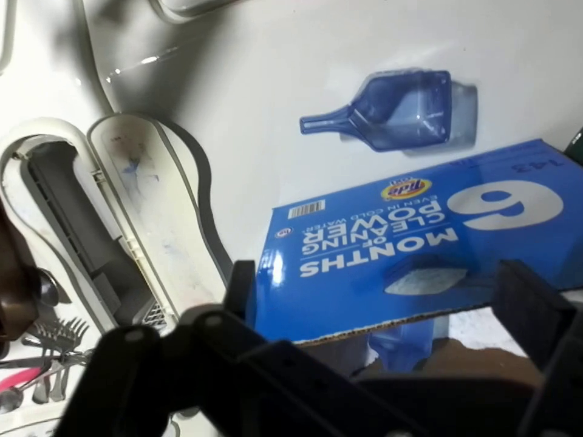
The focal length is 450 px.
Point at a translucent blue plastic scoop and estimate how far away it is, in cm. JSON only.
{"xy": [395, 116], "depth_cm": 45.0}
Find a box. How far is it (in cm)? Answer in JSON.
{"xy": [386, 249], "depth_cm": 33.7}
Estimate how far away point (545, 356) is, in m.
0.13
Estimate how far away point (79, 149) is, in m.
0.47
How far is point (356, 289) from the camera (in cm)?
30.3
